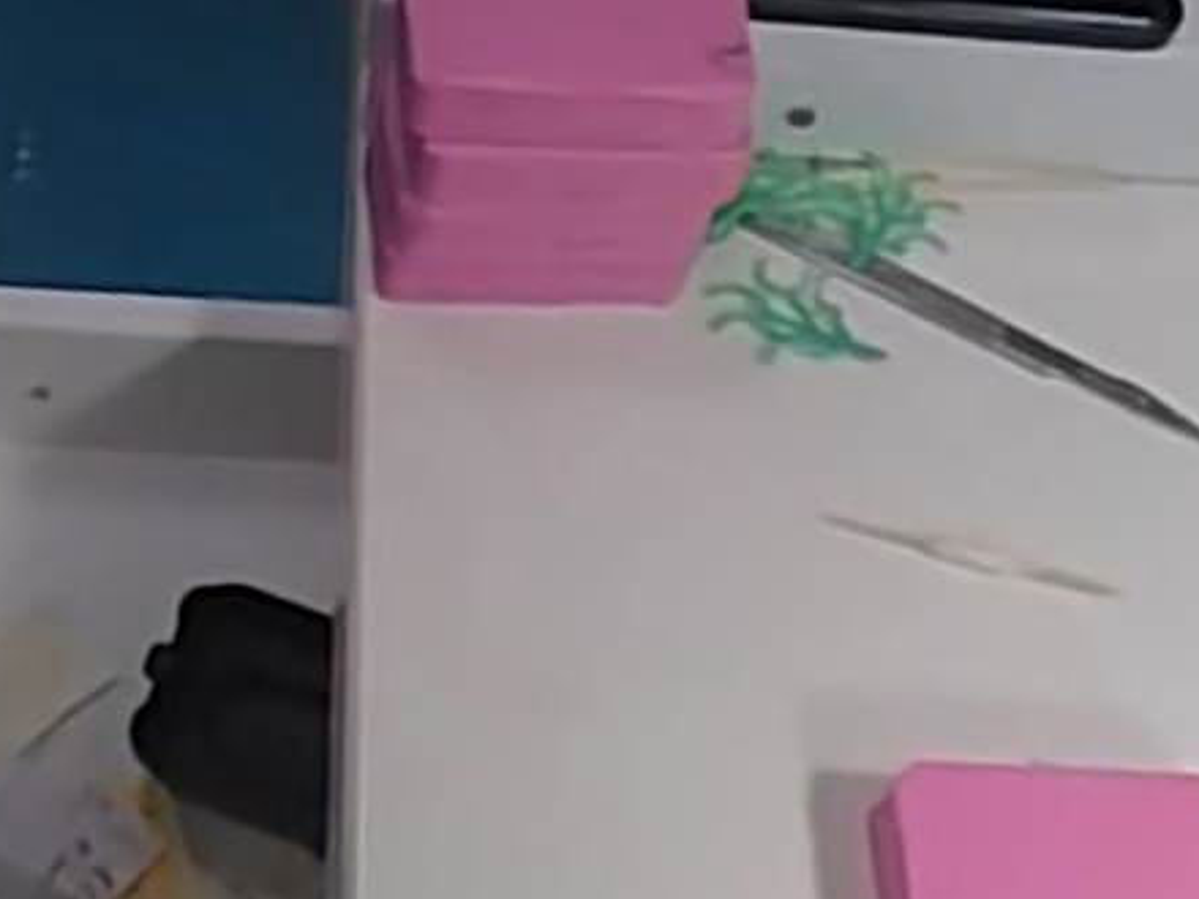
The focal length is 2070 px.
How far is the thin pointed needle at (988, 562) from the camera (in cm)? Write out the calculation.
Edges: (824, 519), (1117, 598)
Real size ≈ 6.4 cm
Size in the image = √((1117 − 824)² + (598 − 519)²) = 303 px
Depth = focal length × real size ÷ size in the image = 2070 × 6.4 ÷ 303 = 43.7 cm
